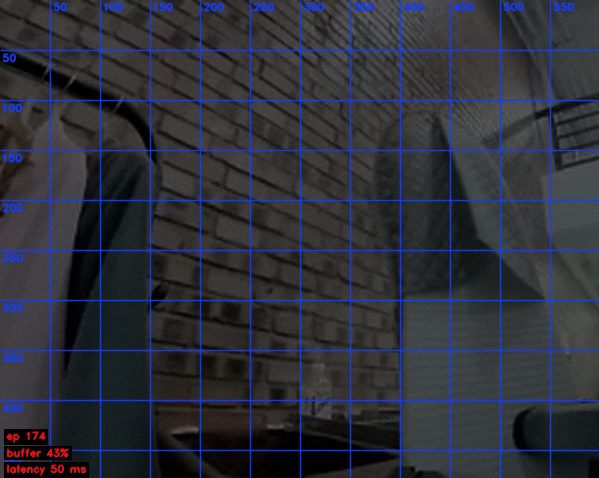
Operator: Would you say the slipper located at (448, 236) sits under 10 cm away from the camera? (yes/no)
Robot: no
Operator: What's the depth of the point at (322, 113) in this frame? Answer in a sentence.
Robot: Measured from the camera, the point at (322, 113) is 114.6 cm away.
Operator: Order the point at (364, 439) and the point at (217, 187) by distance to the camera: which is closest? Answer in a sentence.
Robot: In this photo, of the point at (364, 439) and the point at (217, 187), the one closer to the camera is the point at (364, 439).
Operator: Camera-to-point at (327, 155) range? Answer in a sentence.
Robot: The camera sees the point at (327, 155) at a depth of 112.0 cm.
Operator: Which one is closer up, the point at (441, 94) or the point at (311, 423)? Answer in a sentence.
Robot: Measured from the camera, the closer of the point at (441, 94) and the point at (311, 423) is the point at (311, 423).
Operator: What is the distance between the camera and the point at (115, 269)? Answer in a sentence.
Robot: Along the camera's viewing axis, the point at (115, 269) is 27.9 cm out.
